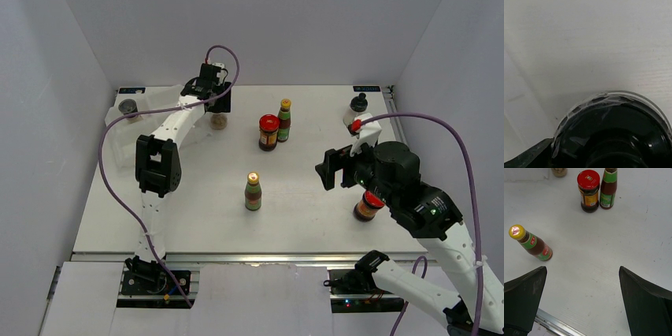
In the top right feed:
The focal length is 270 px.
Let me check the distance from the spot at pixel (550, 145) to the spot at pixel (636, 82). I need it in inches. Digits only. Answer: 4.8
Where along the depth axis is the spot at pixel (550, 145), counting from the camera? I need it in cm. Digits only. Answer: 13.7
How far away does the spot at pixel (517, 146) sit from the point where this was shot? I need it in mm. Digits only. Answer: 246
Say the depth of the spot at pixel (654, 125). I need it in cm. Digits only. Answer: 11.8
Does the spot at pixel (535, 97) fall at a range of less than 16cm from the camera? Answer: No
